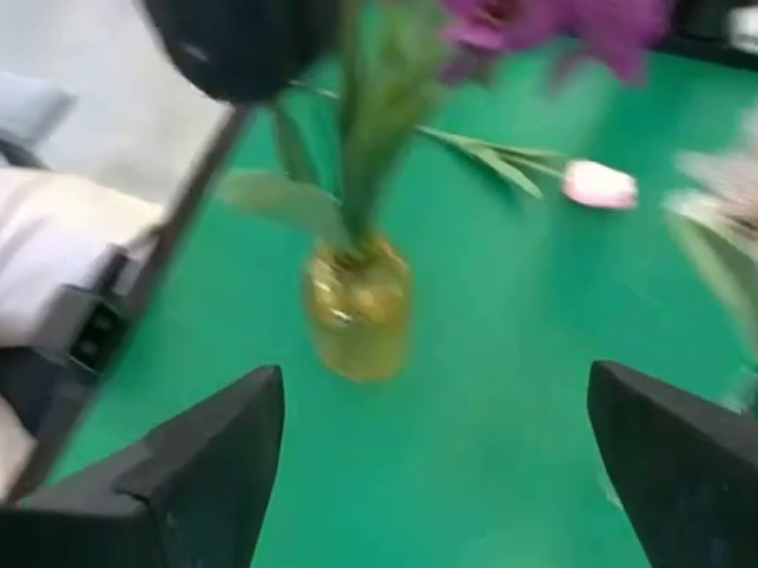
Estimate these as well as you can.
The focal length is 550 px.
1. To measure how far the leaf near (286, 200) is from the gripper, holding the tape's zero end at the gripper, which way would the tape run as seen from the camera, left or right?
Left
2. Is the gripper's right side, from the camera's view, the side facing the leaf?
No
